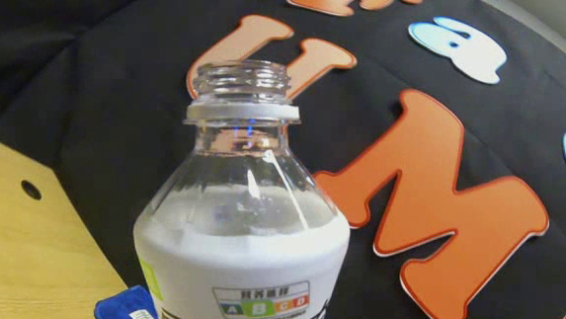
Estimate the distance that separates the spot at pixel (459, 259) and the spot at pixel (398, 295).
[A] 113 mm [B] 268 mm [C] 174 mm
[A] 113 mm
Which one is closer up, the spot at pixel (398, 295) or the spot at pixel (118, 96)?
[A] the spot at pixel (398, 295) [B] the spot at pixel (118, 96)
[A] the spot at pixel (398, 295)
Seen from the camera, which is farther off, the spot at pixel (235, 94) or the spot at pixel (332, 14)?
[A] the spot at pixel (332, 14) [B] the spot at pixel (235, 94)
[A] the spot at pixel (332, 14)
